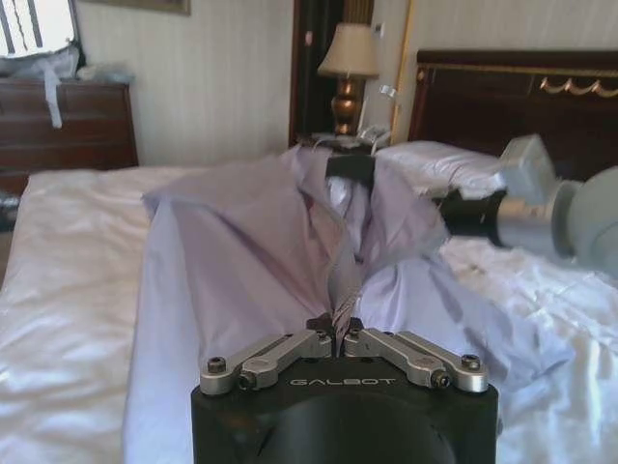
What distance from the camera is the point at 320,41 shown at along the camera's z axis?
3688 mm

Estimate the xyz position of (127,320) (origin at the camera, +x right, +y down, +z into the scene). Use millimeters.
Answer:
(-339, 155, 703)

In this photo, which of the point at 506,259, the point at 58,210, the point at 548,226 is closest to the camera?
the point at 548,226

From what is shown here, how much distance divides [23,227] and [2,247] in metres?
1.560

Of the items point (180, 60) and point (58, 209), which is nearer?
point (58, 209)

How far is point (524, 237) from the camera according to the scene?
37.5cm

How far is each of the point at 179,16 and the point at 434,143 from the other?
2.416m

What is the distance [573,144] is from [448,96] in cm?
76.1

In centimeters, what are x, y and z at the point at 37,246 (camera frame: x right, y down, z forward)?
(-68.9, 2.5, 95.0)

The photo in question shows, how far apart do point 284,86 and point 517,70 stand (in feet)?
8.133

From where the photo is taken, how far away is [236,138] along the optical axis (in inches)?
150.30

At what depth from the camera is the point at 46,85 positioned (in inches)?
96.71

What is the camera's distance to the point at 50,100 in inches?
98.03

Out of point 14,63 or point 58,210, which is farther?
point 14,63

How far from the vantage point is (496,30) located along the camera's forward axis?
1981 millimetres

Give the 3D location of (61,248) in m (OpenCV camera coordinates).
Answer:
(-0.625, 0.030, 0.945)

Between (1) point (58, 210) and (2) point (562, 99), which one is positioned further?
(2) point (562, 99)

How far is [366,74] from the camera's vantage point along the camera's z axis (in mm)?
2585

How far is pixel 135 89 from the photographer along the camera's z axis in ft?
10.472

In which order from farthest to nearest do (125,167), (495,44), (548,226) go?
(125,167) > (495,44) > (548,226)

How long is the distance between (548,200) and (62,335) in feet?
2.456

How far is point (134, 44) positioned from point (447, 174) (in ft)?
8.965

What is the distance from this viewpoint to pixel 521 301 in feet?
2.730
